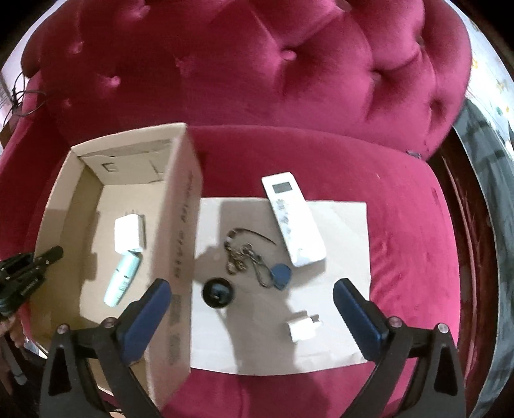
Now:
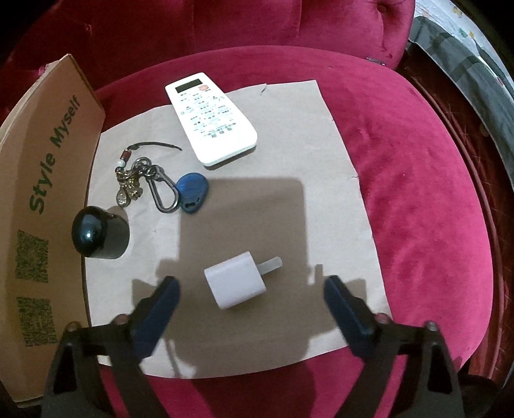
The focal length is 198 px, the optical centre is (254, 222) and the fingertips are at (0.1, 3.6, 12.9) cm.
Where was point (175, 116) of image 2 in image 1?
[270, 213]
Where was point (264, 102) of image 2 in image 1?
[331, 216]
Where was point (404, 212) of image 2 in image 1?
[392, 299]
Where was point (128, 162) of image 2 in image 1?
[233, 240]
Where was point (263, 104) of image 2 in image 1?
[330, 218]
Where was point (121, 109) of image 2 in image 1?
[218, 178]
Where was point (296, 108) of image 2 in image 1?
[349, 227]
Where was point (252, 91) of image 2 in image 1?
[324, 205]
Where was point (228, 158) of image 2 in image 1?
[307, 264]
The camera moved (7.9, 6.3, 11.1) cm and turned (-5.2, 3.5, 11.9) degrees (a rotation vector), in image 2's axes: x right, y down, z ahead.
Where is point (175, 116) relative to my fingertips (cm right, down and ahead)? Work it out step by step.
Match in image 1: (270, 213)
Lens distortion: too large to triangulate
Depth ≈ 16.2 cm
Right of the camera ≈ -7.7 cm
Down from the camera ≈ -10.4 cm
From the fingertips = (right, down, depth) − fingertips = (-7.7, -10.4, 16.2) − (0.1, 3.6, 12.9) = (-7.8, -14.0, 3.3) cm
Would the fingertips close on that exact spot? no
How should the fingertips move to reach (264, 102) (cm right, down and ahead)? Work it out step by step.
Match in image 1: (331, 216)
Lens distortion: too large to triangulate
Depth ≈ 16.4 cm
Right of the camera ≈ 1.0 cm
Down from the camera ≈ -11.5 cm
From the fingertips = (right, down, depth) − fingertips = (1.0, -11.5, 16.4) − (0.1, 3.6, 12.9) = (0.9, -15.1, 3.5) cm
Would the fingertips close on that exact spot? no
